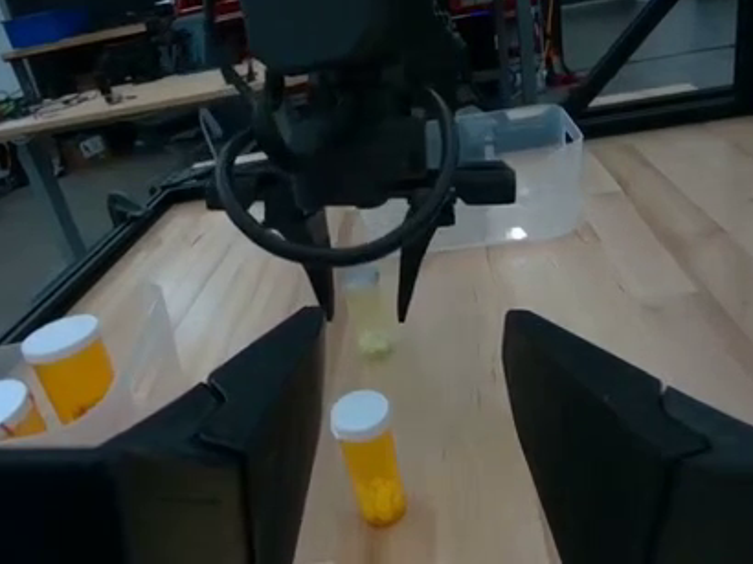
### Estimate the distance from the camera to the orange medicine bottle at x=360, y=410. (Unit: cm) Answer in JSON.
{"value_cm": 26.4}

### Let's figure out how wide the orange medicine bottle at x=360, y=410 is. (Unit: cm) Answer in JSON.
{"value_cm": 2.3}

